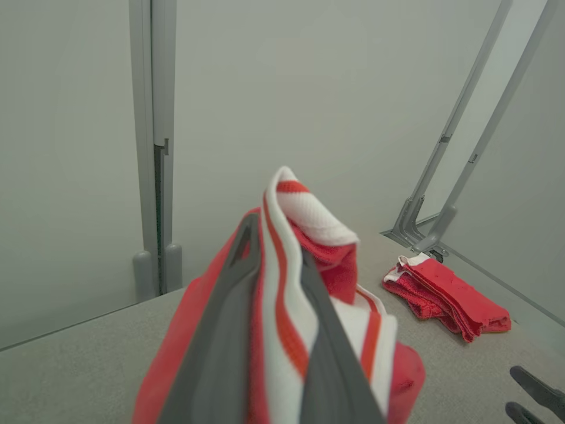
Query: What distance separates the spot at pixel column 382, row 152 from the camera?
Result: around 92.0 cm
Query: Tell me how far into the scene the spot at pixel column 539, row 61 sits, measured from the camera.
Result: around 73.0 cm
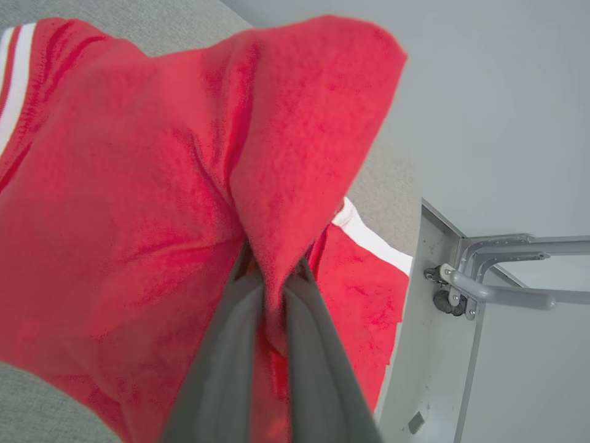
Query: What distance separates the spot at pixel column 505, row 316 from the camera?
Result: around 42.5 cm
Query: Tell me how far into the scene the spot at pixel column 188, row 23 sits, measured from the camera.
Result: around 24.5 cm
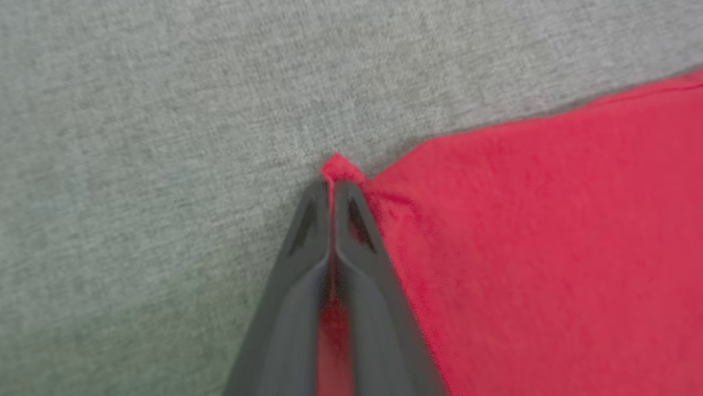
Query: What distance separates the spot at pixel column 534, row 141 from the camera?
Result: around 10.1 cm
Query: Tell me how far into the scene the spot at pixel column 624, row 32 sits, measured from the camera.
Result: around 10.6 cm
